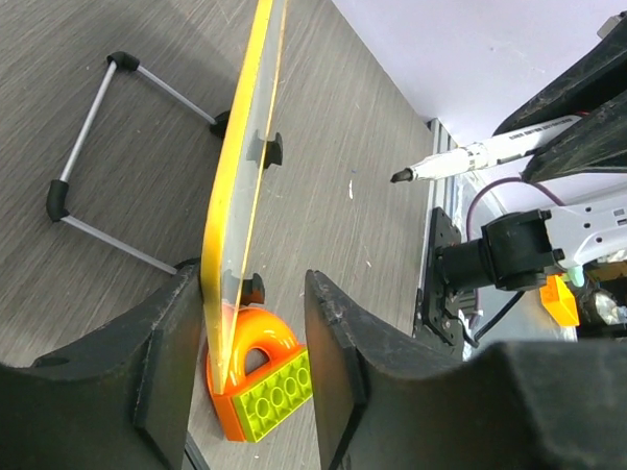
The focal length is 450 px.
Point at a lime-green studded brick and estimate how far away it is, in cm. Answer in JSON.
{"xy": [267, 402], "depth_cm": 30.8}
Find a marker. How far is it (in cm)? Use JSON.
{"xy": [509, 146], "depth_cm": 14.9}
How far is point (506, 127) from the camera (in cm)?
16.3
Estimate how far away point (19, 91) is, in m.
0.29
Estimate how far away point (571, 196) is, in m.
0.73
